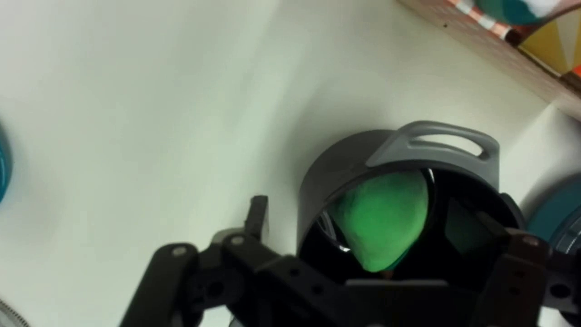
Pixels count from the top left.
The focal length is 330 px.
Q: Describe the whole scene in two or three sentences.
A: A dark gripper reaches over a black and grey pot-like container with a loop handle, and a rounded green object sits inside it. The container rests on a white surface. Parts of teal objects show at the left and right edges, and a box or bin with colourful patterned items is in the top right corner.
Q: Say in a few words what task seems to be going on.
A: Moving a green object into or out of a pot
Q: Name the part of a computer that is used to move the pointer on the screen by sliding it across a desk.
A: The mouse
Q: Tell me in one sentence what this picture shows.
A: A close view from above shows a dark gripper at a black and grey container holding a soft-looking green object on a white surface.
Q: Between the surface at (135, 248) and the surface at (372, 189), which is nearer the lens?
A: The surface at (372, 189)
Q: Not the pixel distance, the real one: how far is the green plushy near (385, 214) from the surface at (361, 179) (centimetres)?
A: 3.4 cm
